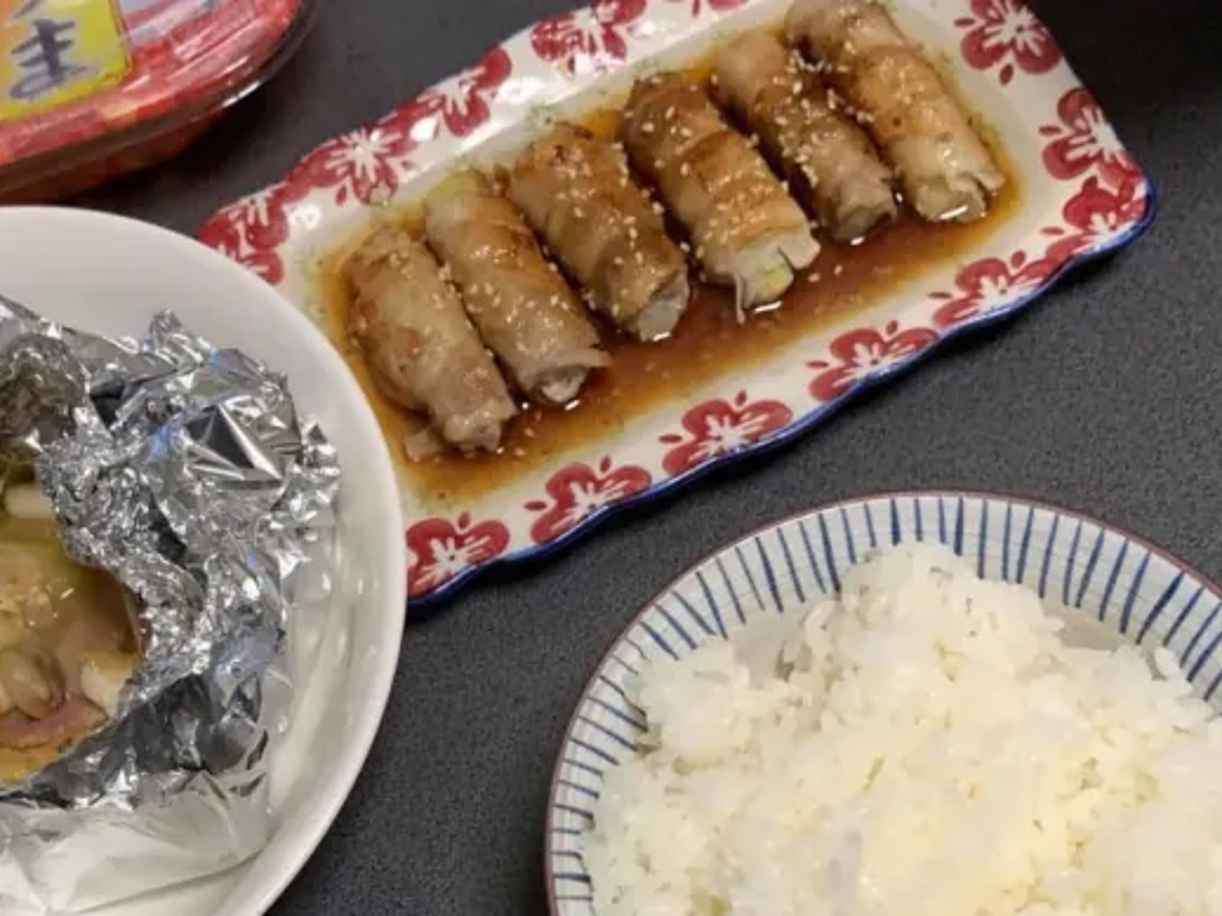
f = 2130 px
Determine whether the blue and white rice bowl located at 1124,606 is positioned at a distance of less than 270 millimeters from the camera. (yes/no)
No

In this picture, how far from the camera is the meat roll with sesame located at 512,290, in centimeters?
50.4 centimeters

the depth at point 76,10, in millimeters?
526 millimeters

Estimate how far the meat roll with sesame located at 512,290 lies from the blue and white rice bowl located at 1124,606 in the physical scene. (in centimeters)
16.8 centimeters

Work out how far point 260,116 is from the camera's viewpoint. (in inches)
21.2 inches

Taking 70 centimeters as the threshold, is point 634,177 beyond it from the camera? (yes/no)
No

